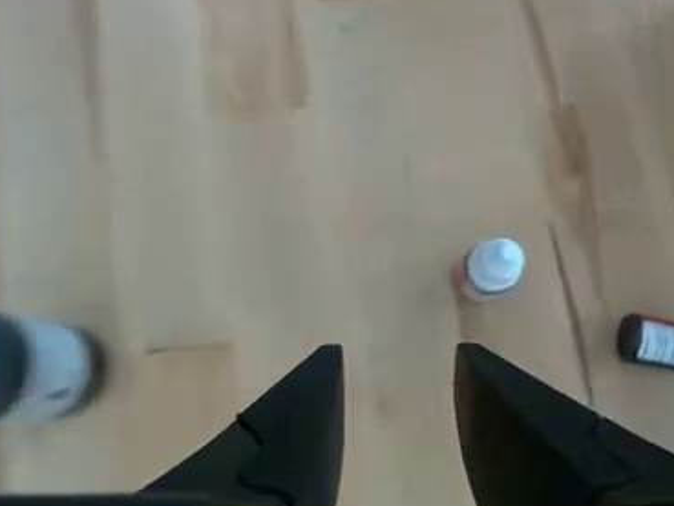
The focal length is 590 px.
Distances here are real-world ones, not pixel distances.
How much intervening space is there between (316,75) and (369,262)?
8.3cm

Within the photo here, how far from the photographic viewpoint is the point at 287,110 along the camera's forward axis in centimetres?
25.0

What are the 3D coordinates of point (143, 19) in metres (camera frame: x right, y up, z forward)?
(-0.083, 0.101, 0.262)

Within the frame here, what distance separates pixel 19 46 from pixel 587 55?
24.3 cm

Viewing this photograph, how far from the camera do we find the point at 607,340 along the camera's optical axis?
0.740 ft

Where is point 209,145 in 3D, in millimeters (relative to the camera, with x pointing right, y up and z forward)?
(-52, 44, 248)

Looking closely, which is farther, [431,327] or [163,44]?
[163,44]

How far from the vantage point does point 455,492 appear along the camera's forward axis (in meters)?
0.215

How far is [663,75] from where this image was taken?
24.8cm

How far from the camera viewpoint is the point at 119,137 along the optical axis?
0.820 ft

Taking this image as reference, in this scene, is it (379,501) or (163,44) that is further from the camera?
(163,44)

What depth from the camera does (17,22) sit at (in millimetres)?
263

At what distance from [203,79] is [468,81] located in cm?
11.1

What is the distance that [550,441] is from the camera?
0.066 m

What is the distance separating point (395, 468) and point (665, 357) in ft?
0.349

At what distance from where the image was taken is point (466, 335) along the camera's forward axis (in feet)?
0.747

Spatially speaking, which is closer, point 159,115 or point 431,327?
point 431,327
